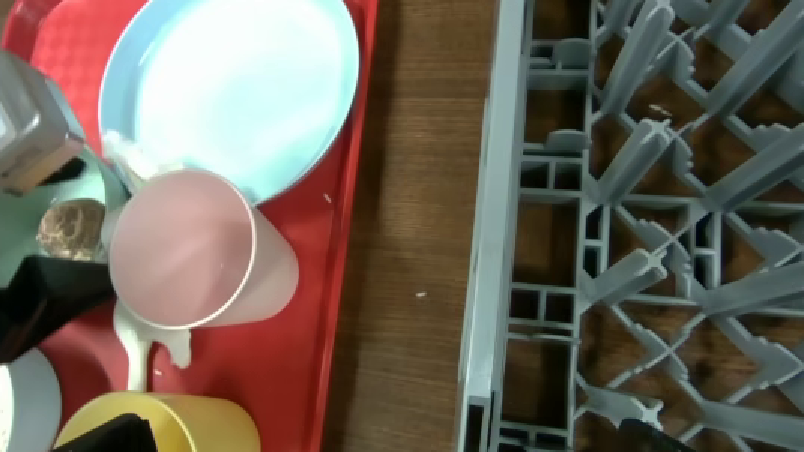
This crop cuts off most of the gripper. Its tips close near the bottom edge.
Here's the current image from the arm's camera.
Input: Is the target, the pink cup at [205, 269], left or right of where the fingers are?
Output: Left.
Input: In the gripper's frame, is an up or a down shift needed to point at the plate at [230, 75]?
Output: Up.
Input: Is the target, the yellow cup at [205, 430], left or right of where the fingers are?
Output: Left.
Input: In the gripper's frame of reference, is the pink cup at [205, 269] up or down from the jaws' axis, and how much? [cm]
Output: Down: 5.3 centimetres.
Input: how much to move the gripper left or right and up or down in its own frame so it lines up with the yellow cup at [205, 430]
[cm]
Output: Left: 8.1 centimetres and down: 9.3 centimetres.
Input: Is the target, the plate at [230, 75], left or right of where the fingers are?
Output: Left.
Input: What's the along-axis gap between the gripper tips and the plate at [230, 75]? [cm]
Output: 28.7 centimetres.
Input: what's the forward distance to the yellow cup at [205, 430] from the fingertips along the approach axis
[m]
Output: 0.100 metres.
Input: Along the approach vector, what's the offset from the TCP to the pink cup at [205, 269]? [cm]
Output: 19.1 centimetres.
